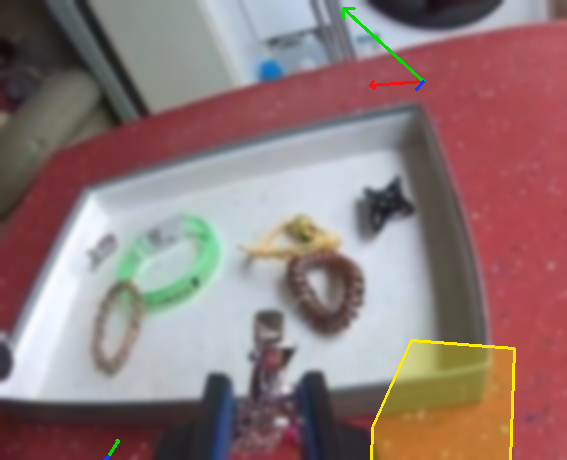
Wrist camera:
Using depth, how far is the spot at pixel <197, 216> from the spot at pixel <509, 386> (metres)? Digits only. 0.251
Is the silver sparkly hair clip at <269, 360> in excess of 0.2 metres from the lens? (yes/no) No
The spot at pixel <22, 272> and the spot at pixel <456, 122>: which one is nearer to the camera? spot at pixel <456, 122>
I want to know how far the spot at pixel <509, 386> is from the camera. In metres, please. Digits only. 0.196
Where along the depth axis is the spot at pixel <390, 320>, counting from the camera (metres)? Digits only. 0.242
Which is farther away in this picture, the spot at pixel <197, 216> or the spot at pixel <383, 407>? spot at pixel <197, 216>
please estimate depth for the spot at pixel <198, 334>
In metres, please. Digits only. 0.276
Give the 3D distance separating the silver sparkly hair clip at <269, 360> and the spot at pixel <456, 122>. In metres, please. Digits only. 0.288
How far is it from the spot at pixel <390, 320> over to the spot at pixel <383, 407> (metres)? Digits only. 0.054
